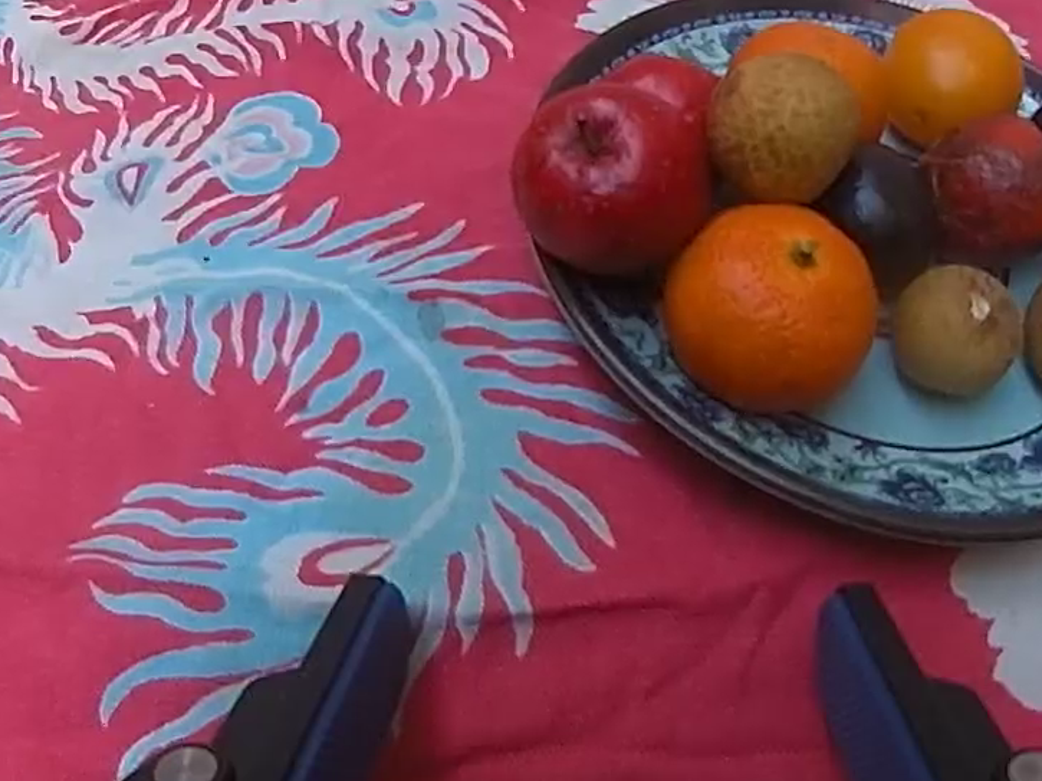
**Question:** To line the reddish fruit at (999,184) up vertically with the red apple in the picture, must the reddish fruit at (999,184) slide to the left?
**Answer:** Yes.

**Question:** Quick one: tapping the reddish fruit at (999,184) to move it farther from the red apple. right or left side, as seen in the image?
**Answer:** Left.

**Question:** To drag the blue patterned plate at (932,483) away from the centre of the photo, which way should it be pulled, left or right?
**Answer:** Right.

